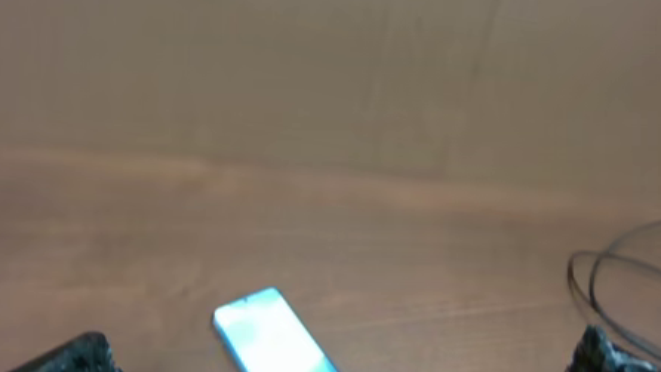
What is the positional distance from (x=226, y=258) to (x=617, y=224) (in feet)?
1.977

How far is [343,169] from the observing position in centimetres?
73.2

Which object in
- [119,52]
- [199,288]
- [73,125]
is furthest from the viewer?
[73,125]

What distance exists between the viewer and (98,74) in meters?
0.609

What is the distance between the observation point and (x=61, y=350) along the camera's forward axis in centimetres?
8.3

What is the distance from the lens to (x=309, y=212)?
0.646m

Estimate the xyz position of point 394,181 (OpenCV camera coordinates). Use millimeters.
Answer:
(99, -7, 737)

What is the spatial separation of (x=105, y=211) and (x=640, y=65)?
0.758 metres

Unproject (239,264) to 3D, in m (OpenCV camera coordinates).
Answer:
(-0.103, 0.089, 0.552)

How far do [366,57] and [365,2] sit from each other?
0.071 meters

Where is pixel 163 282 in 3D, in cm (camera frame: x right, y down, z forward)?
(-17.5, 10.2, 51.3)

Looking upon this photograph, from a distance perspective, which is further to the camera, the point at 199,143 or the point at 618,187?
the point at 618,187

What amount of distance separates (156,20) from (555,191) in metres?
0.650

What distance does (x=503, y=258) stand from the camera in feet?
2.072

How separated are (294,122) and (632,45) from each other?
491 millimetres

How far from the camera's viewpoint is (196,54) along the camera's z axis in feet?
1.991

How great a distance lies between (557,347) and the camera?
0.523m

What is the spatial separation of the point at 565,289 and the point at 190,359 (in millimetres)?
458

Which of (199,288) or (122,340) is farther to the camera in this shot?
(199,288)

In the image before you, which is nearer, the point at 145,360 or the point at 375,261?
the point at 145,360

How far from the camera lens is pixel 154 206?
0.606 m

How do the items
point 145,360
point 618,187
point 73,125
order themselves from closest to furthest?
point 145,360 → point 73,125 → point 618,187

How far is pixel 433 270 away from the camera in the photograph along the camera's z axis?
23.31 inches
